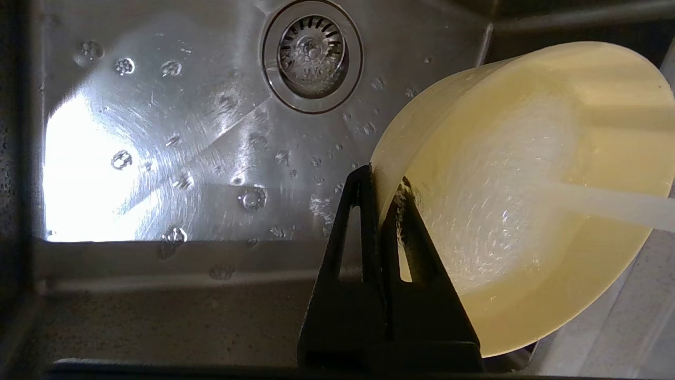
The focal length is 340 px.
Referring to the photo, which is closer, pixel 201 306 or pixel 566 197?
pixel 566 197

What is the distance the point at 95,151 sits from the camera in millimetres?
315

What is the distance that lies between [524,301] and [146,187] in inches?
13.49

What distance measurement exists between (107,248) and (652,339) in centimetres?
64.0

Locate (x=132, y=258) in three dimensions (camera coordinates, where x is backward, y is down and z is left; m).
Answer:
(-0.357, 0.066, 0.216)

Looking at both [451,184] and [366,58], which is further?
[366,58]

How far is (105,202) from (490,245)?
13.54 inches

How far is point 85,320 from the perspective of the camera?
305 mm

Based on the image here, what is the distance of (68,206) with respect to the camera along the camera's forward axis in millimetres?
318

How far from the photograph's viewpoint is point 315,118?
406mm

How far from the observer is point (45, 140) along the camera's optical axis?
29.6 centimetres

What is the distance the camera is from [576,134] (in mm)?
156

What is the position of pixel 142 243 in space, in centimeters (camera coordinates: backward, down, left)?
(-35.8, 5.0, 20.6)

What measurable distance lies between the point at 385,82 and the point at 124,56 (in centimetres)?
28.3

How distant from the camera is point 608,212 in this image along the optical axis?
6.12 inches

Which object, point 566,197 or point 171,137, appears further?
point 171,137

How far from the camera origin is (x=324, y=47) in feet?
1.234

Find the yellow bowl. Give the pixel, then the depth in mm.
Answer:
[527,184], 170 mm
